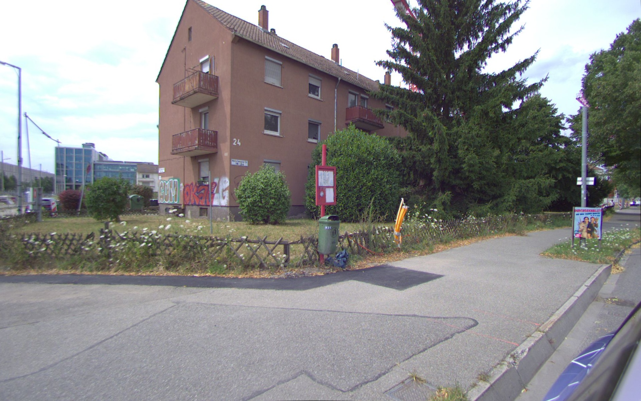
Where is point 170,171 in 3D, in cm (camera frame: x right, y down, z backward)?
(-951, -156, -2168)

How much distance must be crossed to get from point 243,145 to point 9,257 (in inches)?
455

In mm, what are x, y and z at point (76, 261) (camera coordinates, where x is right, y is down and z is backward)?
(-4685, 1226, -6476)

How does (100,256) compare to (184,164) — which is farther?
(184,164)

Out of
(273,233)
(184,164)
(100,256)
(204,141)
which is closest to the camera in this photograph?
(100,256)

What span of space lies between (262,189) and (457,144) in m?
10.9

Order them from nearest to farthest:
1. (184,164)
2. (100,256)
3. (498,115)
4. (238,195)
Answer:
(100,256), (238,195), (498,115), (184,164)

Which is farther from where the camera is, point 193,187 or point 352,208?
point 193,187

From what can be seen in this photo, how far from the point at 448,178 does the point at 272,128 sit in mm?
11395

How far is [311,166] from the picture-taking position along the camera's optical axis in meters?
18.1

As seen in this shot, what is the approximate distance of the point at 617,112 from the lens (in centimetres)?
2207

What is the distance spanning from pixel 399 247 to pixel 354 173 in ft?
26.2

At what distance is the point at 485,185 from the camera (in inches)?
676

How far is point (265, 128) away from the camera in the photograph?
1842cm

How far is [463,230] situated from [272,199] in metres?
7.29

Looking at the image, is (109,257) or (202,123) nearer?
(109,257)

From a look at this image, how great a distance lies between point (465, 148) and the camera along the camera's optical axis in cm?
1860

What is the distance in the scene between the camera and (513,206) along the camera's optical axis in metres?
17.2

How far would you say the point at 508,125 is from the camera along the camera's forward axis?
17.6 m

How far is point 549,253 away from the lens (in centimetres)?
851

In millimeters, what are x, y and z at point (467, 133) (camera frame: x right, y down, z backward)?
(7394, -2985, -16193)

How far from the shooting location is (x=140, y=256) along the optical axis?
6.37 meters

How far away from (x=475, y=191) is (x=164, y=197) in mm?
19323
